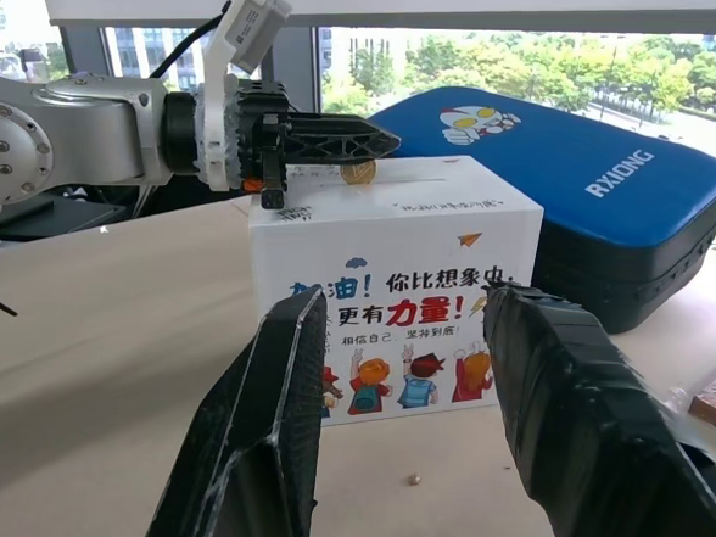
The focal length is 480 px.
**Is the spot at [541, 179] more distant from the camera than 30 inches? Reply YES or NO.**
NO

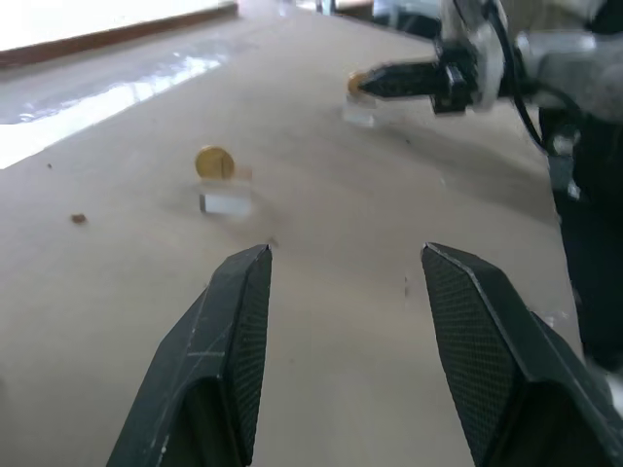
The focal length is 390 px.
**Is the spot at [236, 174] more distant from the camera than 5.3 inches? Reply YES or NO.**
YES

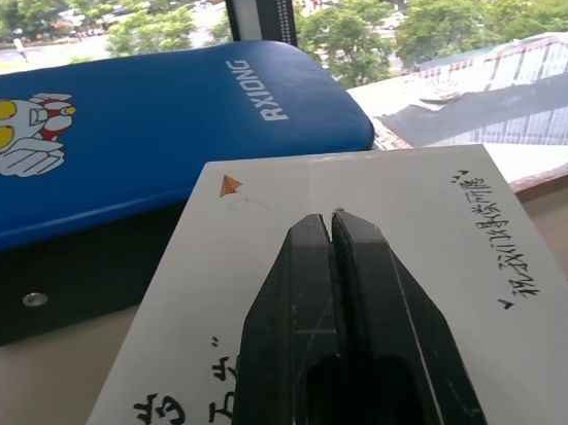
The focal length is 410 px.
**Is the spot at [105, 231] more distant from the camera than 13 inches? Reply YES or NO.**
NO

